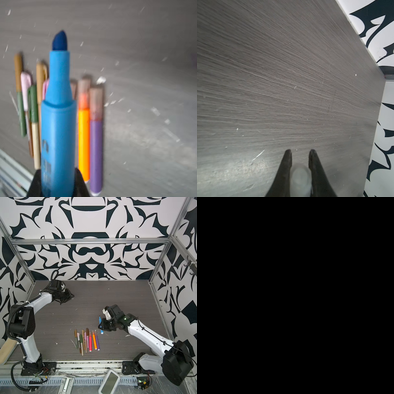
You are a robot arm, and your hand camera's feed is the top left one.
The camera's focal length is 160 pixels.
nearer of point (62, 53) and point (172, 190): Point (62, 53).
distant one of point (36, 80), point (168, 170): Point (36, 80).
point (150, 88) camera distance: 18.7 centimeters.
